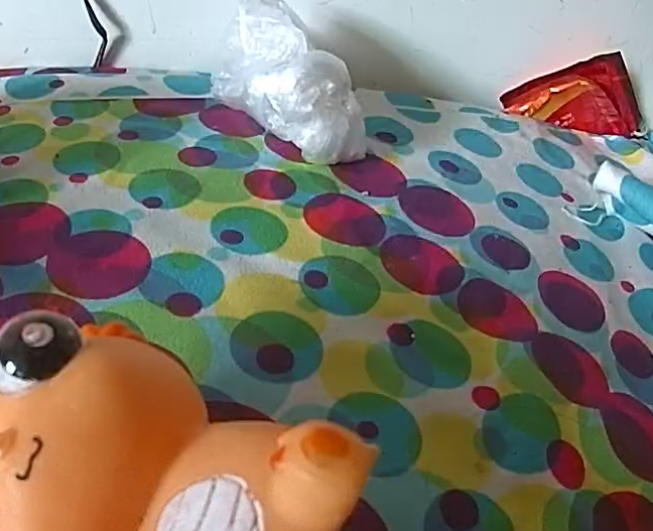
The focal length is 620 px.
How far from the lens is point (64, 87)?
24.9cm

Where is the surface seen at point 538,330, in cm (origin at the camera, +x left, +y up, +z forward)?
(-7.0, -1.8, 19.3)

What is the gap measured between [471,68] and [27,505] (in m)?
0.299

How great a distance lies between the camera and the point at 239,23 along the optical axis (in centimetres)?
23.8

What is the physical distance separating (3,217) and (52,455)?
12.8cm

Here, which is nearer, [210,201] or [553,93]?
[210,201]

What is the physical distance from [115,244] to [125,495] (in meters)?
0.112

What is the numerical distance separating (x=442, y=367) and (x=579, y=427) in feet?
0.150

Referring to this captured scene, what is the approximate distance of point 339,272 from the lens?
19.1cm

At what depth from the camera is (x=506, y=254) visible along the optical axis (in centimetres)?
22.1

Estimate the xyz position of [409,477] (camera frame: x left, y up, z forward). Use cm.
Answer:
(-2.2, -4.9, 14.2)

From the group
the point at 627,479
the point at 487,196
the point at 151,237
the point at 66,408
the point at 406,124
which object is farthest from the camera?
the point at 406,124

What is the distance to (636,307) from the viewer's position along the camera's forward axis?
0.716ft

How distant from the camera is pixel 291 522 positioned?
0.077 meters

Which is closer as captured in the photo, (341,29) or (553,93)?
(341,29)

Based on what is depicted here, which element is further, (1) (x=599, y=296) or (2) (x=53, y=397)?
(1) (x=599, y=296)

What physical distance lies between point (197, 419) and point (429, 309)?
0.351 ft

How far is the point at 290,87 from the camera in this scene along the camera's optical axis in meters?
0.221

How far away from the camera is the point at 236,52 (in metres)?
0.242

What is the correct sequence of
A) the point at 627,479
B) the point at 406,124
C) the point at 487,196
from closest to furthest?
1. the point at 627,479
2. the point at 487,196
3. the point at 406,124

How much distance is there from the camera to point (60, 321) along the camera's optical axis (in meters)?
0.095

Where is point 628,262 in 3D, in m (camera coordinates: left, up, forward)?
(-0.129, 0.006, 0.239)

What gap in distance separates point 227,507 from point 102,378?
2.8 cm
